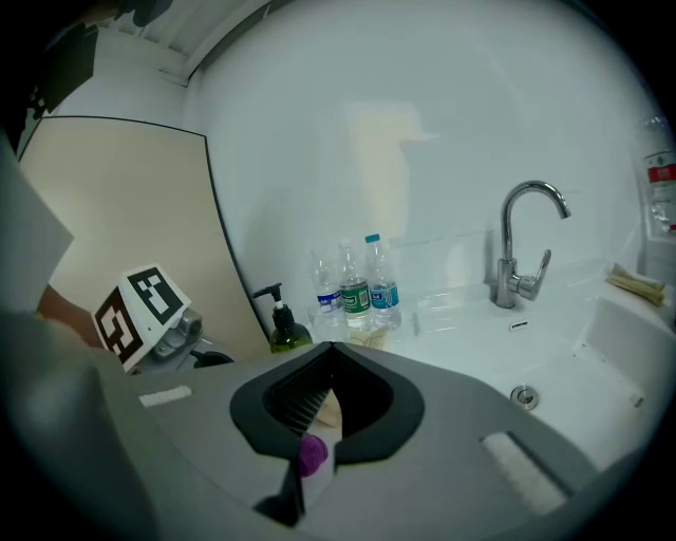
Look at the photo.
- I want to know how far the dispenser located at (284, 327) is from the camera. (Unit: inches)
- Somewhere near 8.1 inches.
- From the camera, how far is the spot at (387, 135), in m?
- Around 0.339 meters.
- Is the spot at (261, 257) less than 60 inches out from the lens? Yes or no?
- Yes
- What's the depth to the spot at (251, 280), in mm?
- Roughly 617 millimeters from the viewpoint.
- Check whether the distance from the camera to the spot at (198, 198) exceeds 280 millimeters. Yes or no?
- Yes
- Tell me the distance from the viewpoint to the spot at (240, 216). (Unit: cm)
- Its depth is about 57.0 centimeters.
